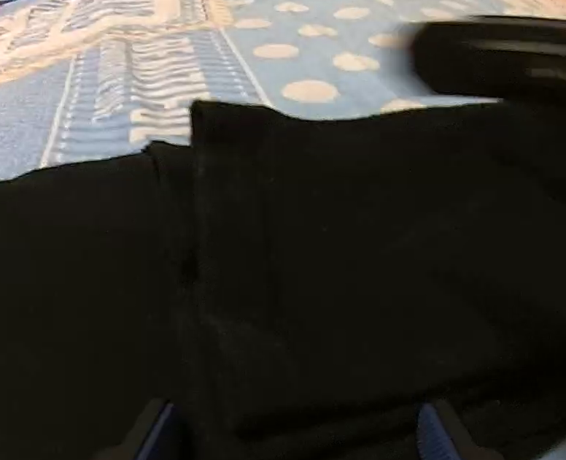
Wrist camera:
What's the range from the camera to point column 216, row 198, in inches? 5.8in
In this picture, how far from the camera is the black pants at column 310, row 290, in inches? 5.3in
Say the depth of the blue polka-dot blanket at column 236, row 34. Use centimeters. 33.5cm
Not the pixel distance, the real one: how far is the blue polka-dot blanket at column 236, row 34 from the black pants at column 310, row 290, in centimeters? 27.1cm
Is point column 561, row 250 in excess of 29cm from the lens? no
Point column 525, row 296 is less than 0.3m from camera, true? yes
